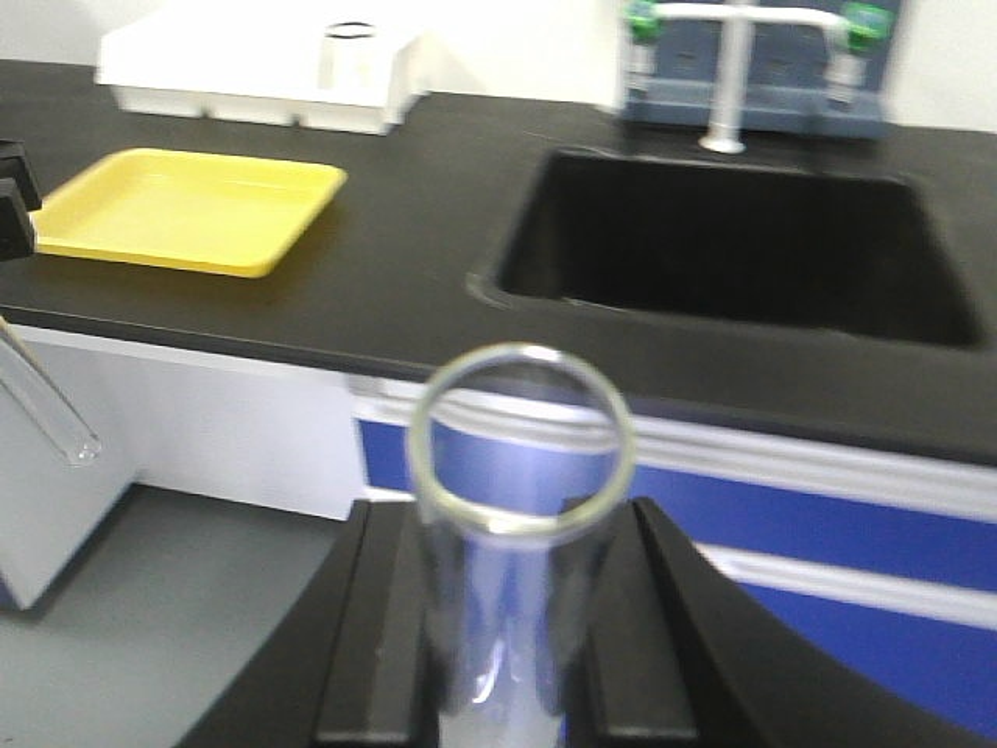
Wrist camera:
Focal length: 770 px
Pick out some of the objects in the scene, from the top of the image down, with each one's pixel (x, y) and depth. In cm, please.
white dish rack: [304, 63]; 119.6 cm
white faucet: [845, 70]; 93.9 cm
yellow tray: [236, 215]; 97.4 cm
black sink: [852, 256]; 115.4 cm
clear glass: [21, 376]; 26.6 cm
clear glass: [521, 455]; 10.5 cm

